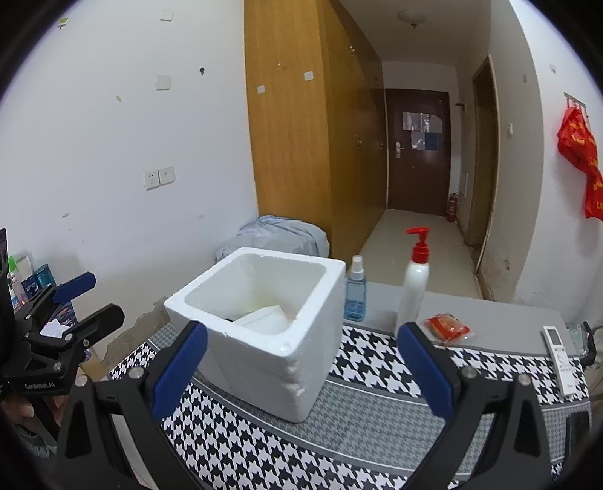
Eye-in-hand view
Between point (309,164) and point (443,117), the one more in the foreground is point (309,164).
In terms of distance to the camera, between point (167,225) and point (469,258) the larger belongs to point (469,258).
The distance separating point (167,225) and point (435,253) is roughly 2.42 metres.
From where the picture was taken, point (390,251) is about 2.29 metres away.
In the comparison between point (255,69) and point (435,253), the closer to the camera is point (255,69).
